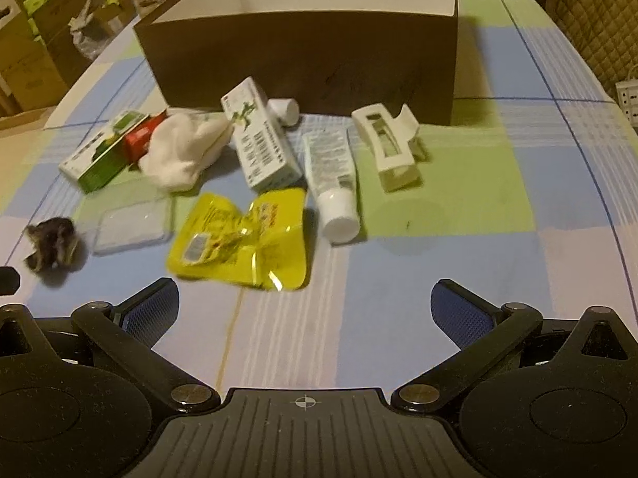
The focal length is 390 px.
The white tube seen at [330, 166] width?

3.7 centimetres

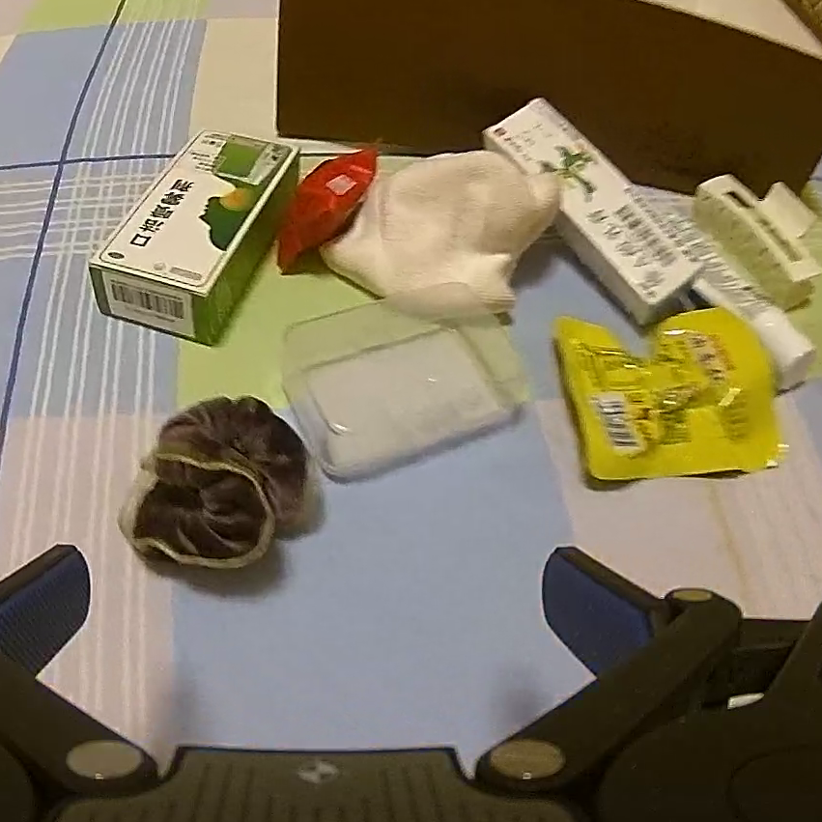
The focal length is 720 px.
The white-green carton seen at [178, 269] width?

6.2 centimetres

